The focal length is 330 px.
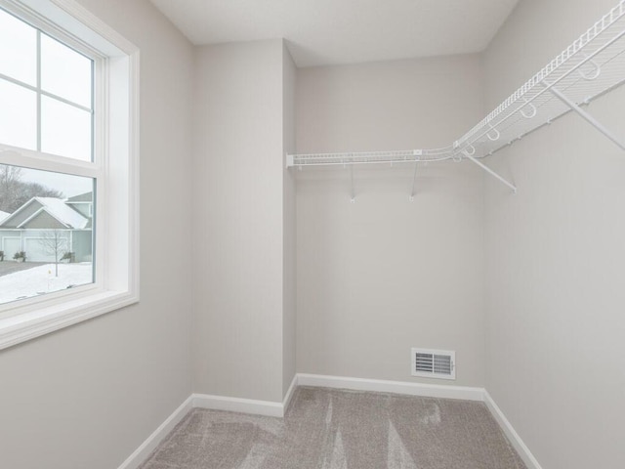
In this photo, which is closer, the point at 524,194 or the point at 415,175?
the point at 524,194

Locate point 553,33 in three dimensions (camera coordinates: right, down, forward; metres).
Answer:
(1.09, -0.91, 1.48)

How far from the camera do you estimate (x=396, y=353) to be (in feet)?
8.14

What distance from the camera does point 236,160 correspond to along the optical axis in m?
2.22

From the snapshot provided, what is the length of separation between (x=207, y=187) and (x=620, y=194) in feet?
6.99

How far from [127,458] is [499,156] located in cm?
272

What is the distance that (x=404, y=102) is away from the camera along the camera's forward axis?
245 centimetres

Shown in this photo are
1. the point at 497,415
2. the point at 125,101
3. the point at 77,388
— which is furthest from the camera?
the point at 497,415

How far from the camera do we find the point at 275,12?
74.6 inches

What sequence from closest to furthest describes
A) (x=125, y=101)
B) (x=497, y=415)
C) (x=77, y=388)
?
(x=77, y=388) < (x=125, y=101) < (x=497, y=415)

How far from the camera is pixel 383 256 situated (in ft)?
8.18

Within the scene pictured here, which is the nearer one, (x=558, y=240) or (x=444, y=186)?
(x=558, y=240)

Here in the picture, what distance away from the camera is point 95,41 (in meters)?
1.55

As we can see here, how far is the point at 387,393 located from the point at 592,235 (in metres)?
1.77

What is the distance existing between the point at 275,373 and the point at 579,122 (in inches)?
83.2

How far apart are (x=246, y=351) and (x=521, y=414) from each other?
1.69 meters

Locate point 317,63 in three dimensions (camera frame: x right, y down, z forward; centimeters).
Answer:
(4, -132, 251)

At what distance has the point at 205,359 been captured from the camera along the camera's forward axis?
2291 mm

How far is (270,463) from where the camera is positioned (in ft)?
5.78

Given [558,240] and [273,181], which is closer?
[558,240]

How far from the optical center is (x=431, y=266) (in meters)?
2.44

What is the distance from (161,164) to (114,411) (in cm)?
134

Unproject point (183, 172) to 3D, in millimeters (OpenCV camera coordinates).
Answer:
(-860, -412, 2162)
